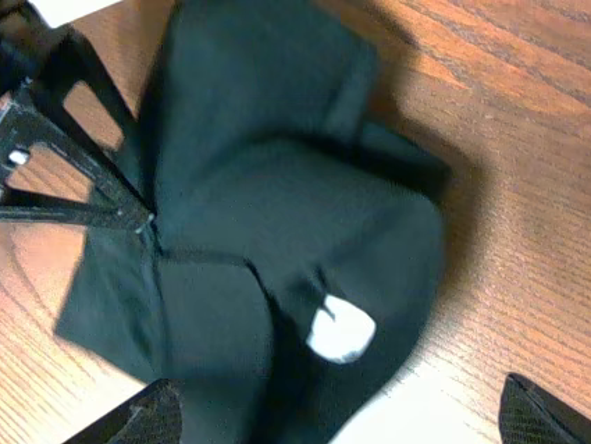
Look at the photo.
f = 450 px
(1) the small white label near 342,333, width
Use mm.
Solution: 31 mm
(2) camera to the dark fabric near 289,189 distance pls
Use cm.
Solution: 22.9 cm
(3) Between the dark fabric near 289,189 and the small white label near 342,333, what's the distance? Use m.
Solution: 0.080 m
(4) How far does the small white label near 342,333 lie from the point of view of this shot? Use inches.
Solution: 9.5 in
